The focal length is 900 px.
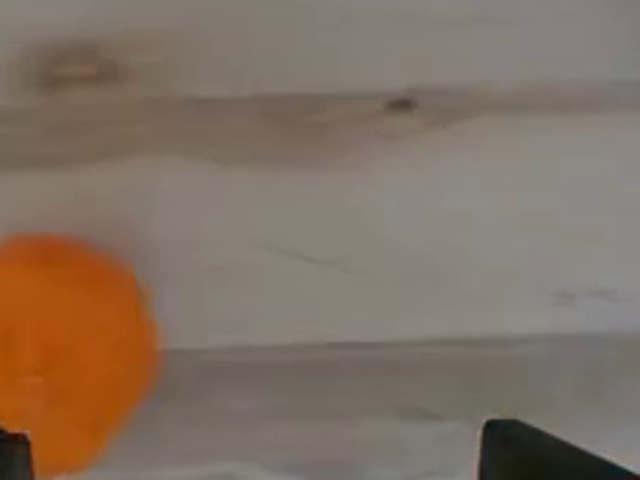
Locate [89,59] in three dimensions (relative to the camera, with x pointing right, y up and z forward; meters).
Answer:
(-0.042, 0.033, 0.161)

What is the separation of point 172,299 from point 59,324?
3.3cm

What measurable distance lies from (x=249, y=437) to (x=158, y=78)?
0.077m

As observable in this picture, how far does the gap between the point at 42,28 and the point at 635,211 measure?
11.6 centimetres

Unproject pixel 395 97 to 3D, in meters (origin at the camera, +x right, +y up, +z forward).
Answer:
(0.013, 0.026, 0.170)

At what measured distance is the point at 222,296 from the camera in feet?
0.582

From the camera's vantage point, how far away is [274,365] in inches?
7.21

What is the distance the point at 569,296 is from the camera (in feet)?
0.610

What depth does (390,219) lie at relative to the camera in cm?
17.6

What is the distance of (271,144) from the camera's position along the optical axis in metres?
0.169

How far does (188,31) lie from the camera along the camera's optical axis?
0.530ft

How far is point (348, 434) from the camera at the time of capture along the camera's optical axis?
0.622 feet

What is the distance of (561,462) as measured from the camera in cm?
9.6

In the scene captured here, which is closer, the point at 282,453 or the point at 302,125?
the point at 302,125

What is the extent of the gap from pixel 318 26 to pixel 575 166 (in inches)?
2.17

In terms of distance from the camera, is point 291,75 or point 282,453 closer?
point 291,75

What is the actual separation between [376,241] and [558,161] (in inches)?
1.43

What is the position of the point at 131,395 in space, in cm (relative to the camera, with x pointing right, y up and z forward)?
(-3.4, -2.8, 15.4)

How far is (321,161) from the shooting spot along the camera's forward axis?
0.171 metres

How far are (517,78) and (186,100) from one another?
0.060 metres
